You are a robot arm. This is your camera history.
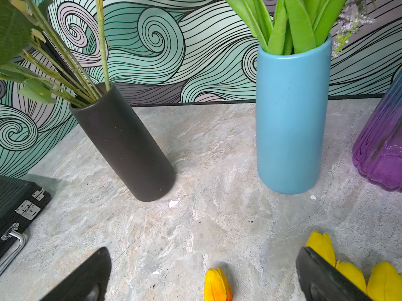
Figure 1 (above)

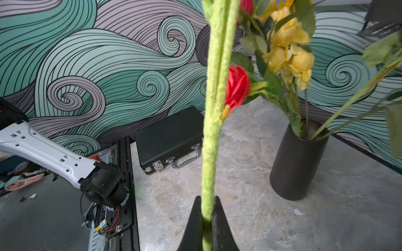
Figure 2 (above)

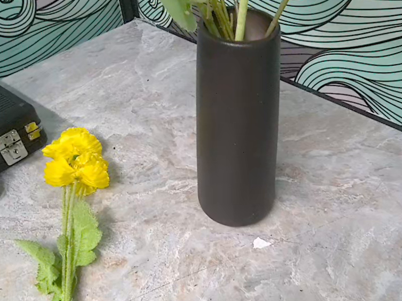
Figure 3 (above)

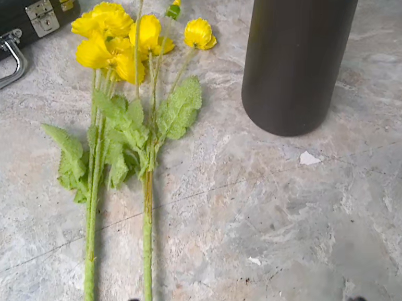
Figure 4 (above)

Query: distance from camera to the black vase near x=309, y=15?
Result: About 10.1 inches
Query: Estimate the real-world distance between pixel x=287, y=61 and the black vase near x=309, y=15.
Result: About 1.9 inches
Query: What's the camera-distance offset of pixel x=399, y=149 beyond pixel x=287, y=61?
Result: About 2.7 inches
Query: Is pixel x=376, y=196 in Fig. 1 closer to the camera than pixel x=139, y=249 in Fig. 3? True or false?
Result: True
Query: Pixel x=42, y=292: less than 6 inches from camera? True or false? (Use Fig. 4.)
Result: False
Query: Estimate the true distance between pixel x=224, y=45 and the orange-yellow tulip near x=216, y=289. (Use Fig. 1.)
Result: About 19.5 inches
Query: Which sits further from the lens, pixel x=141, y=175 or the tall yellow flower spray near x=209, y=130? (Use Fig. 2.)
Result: Pixel x=141, y=175
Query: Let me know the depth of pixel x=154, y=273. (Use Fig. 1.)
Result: About 11.9 inches
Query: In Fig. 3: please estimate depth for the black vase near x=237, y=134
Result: About 13.3 inches
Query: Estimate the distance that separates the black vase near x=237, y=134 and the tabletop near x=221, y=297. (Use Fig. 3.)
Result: About 6.4 inches
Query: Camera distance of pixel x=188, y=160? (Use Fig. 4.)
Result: About 14.6 inches
